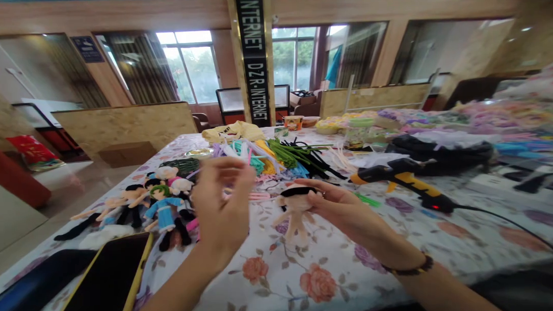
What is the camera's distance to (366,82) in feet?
9.597

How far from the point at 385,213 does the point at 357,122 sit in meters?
0.460

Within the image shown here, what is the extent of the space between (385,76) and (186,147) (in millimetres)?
3067

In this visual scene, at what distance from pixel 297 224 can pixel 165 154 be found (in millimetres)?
799

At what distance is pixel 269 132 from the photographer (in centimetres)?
110.6

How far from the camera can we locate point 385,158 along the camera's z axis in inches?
19.44

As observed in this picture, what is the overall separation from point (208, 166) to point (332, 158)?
0.556 metres

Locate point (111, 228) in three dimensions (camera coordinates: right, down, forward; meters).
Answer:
(-0.325, 0.191, 0.273)

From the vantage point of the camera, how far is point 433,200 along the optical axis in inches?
14.12

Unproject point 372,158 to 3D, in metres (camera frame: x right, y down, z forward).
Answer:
(0.292, 0.016, 0.541)

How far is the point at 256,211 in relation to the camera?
35.1 cm

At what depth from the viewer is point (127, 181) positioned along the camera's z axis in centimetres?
51.2

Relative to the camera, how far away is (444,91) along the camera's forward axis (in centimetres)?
322.4

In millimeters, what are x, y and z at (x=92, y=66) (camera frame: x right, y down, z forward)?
(-2150, -1385, 1752)

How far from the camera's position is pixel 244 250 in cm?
25.8

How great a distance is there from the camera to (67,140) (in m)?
2.591

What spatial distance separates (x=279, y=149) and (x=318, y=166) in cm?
15.1

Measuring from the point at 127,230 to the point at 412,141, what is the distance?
749 millimetres
